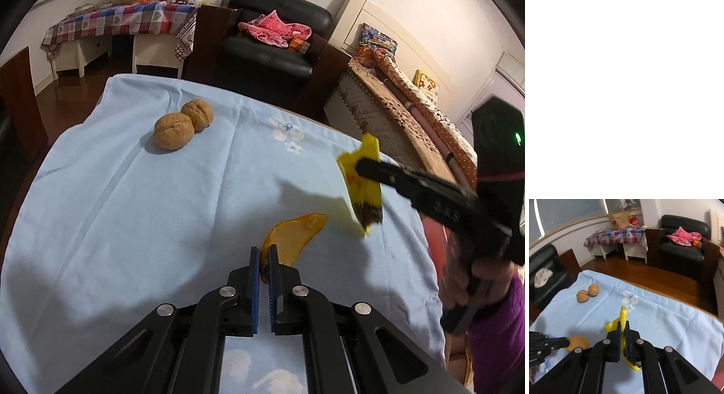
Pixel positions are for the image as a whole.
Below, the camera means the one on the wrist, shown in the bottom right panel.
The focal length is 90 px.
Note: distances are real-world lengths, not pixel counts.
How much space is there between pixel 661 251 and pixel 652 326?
3.455ft

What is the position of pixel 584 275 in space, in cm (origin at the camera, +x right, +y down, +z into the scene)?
(-15.7, -8.1, 32.1)

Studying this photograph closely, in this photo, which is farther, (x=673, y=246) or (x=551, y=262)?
(x=551, y=262)

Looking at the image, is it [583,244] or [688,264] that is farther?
[583,244]

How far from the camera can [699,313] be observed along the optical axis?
0.152 m

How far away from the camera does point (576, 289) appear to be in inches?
11.30

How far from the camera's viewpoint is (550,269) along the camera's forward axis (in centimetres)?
94.8

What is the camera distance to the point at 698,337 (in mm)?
126

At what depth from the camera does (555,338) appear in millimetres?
129

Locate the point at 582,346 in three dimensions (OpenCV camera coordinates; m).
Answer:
(-0.084, 0.094, 0.143)

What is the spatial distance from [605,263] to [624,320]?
1650 millimetres

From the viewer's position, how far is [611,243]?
1.676 metres

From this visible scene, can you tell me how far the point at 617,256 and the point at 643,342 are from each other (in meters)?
1.795

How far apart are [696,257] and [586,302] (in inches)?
43.01

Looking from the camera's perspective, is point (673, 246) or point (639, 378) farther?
point (673, 246)

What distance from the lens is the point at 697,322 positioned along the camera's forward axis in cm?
14.2

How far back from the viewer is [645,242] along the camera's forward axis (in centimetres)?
100.1

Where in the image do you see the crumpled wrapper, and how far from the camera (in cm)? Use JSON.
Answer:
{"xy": [623, 317], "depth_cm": 10.8}
